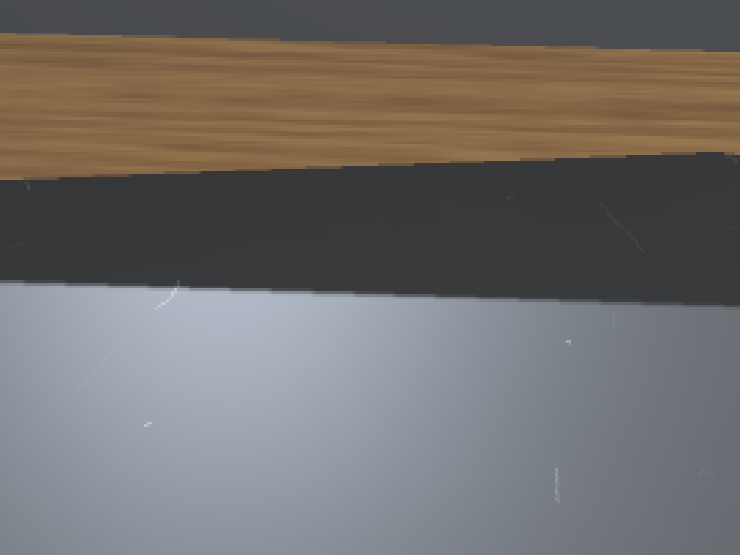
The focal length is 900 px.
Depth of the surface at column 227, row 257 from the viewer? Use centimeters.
about 24.2 cm
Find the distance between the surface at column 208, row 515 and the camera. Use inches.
about 7.4 in
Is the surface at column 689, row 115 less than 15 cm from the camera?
no
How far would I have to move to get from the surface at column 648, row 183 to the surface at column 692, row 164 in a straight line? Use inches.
about 0.7 in
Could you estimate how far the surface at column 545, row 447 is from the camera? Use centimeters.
about 21.4 cm
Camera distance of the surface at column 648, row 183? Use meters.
about 0.282 m
